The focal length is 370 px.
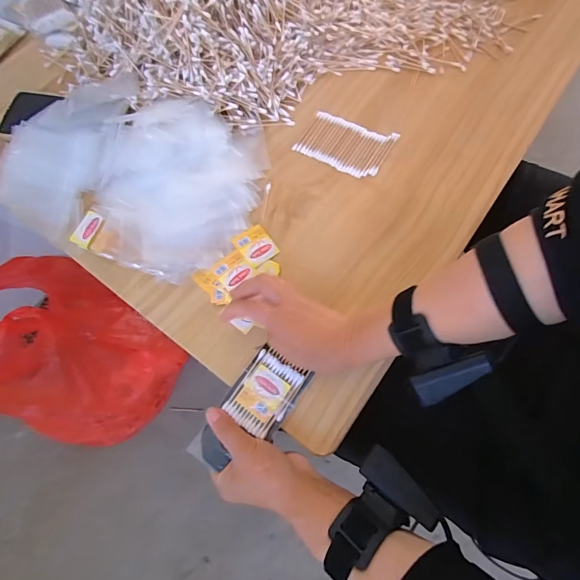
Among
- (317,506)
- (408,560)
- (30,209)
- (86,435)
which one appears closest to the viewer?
(408,560)

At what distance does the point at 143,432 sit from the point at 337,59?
2.833 ft

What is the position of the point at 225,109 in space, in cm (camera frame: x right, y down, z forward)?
(-8.2, -23.4, 47.4)

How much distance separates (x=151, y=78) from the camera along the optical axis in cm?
46.8

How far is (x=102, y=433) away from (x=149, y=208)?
639 millimetres

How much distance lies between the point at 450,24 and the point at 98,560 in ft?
3.88

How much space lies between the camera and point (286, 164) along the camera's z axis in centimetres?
46.9

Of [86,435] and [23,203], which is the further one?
[86,435]

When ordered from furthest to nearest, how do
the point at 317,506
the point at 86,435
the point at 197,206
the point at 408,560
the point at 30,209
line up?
the point at 86,435
the point at 30,209
the point at 197,206
the point at 317,506
the point at 408,560

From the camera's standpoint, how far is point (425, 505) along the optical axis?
296 millimetres

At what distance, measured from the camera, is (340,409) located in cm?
37.4

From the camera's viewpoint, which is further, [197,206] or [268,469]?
[197,206]

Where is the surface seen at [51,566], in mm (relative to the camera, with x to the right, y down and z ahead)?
(-494, 575, 828)

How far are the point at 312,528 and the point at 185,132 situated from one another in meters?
0.42

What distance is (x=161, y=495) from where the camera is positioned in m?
0.83

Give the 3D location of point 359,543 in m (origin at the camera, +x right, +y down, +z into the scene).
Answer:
(0.051, 0.185, 0.274)

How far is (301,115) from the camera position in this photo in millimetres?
493

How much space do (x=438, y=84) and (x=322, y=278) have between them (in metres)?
0.33

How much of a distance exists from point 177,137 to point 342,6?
0.32m

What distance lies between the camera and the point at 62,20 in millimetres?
556

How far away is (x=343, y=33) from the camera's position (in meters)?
0.50

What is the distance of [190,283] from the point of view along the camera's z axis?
43.0cm
